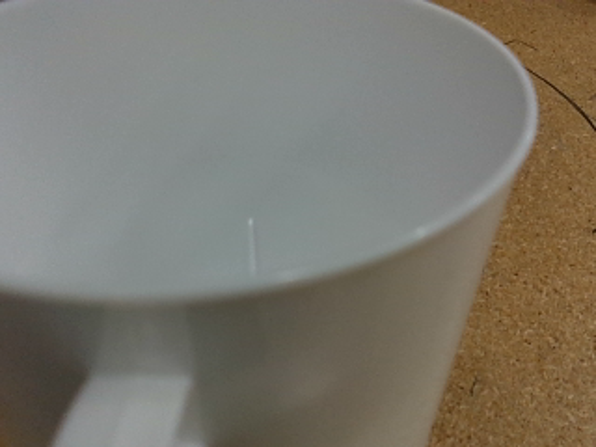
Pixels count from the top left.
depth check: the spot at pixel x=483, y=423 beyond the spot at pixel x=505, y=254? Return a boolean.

False

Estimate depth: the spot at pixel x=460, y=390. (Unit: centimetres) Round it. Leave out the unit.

20

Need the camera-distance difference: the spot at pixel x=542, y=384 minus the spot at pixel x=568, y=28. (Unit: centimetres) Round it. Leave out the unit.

-19

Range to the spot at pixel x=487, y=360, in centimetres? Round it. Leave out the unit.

21

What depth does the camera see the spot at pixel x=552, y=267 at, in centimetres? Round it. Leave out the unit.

24

